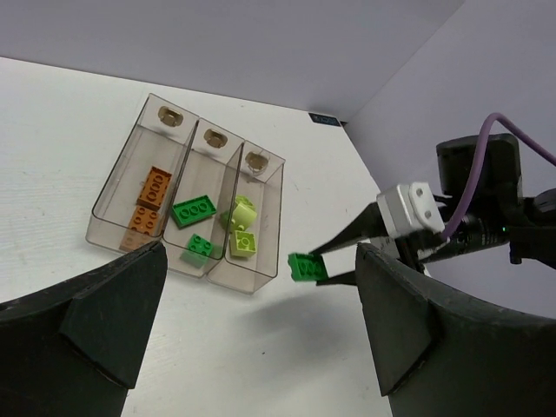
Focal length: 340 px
Question: Reading the camera's view from left to right, is the gripper reached before the orange-brown lego at [151, 197]?
Options: yes | no
Answer: no

Question: If pixels are streamed from the bottom row upward, does the orange-brown lego at [151, 197] arrive before the bright green lego at [307, 267]?
Options: yes | no
Answer: no

Question: If I put my fingers on the right side of the bright green lego at [307, 267], from the camera's view, are they between the bright green lego at [307, 267] and the orange-brown lego at [151, 197]?
Options: no | yes
Answer: no

